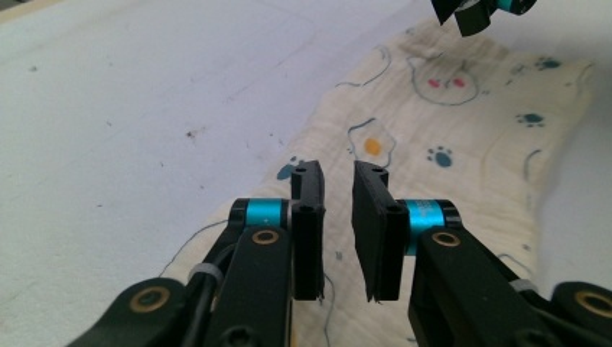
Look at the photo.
Q: What is the depth value of the spot at <556, 122>?
A: 8.4 in
Q: Depth reading at the spot at <342, 42>?
A: 10.6 in
Q: Check which of the spot at <413, 208> and the spot at <145, 31> is farther from the camera.
A: the spot at <145, 31>
Q: Give me the depth of the spot at <142, 38>.
A: 10.7 in
